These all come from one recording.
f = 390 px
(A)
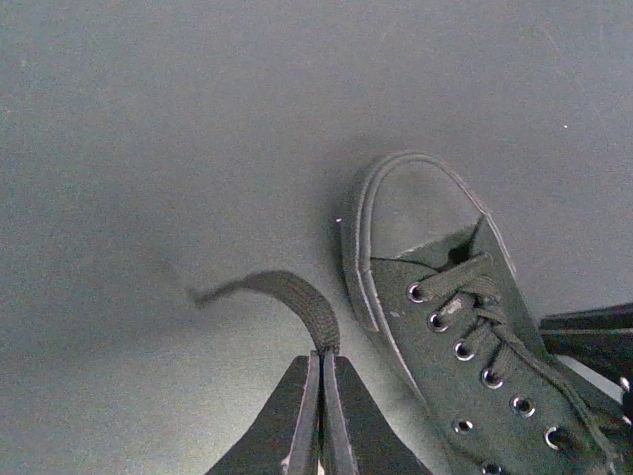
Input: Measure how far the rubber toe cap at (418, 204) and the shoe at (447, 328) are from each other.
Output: 5.9 cm
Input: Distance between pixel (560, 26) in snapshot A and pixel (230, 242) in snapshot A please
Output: 31.0 cm
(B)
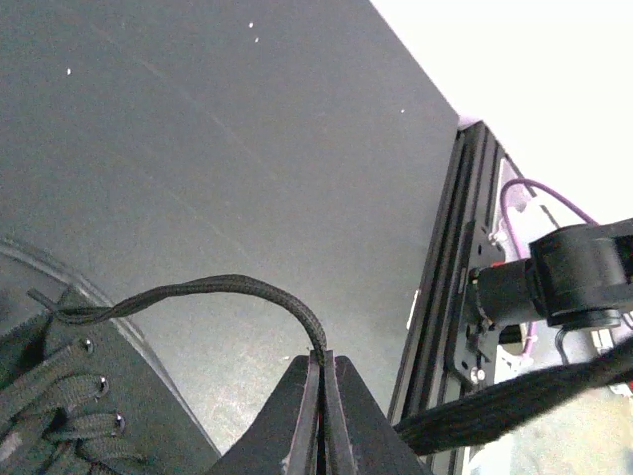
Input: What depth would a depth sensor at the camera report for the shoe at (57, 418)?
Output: 13.7 cm
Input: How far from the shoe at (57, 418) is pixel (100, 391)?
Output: 1.5 cm
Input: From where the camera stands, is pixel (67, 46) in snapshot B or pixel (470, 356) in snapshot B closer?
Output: pixel (67, 46) in snapshot B
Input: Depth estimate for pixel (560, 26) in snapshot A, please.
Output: 30.8 cm
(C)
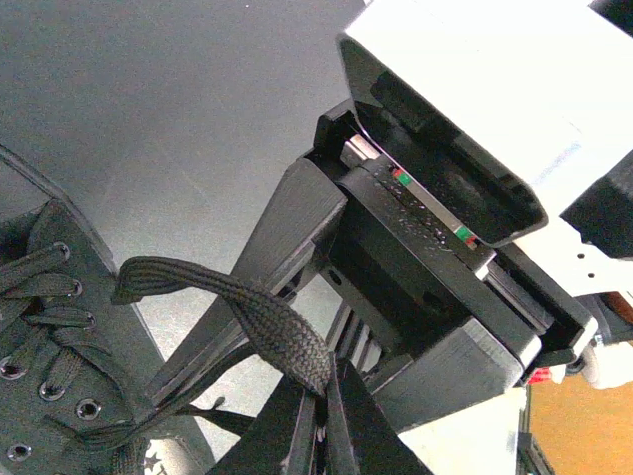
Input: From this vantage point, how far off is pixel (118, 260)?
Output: 22.8 cm
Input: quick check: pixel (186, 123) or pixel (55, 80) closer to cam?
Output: pixel (55, 80)
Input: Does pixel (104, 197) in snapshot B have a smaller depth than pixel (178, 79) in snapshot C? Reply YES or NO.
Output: YES
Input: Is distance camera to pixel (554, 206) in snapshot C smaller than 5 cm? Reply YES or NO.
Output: NO
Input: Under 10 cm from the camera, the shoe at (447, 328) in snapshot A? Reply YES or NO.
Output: NO
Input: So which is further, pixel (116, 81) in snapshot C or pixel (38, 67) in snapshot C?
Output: pixel (116, 81) in snapshot C
